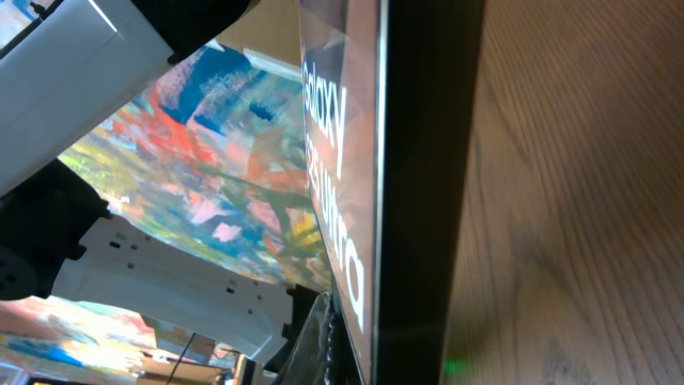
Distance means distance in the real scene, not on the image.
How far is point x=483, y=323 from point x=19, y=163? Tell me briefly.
Best guess: 385 millimetres.

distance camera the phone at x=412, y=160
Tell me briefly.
Depth: 54 millimetres.

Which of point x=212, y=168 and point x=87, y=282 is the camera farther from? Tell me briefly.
Point x=212, y=168, by depth.

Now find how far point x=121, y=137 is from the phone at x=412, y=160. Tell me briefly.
About 1156 millimetres apart.

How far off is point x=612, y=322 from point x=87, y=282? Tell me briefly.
Approximately 380 millimetres.

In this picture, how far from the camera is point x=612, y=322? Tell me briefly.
The depth is 215 millimetres.

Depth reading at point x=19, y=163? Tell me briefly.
It's 229 millimetres away.

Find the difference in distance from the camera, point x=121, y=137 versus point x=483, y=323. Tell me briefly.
I'd say 683 millimetres.

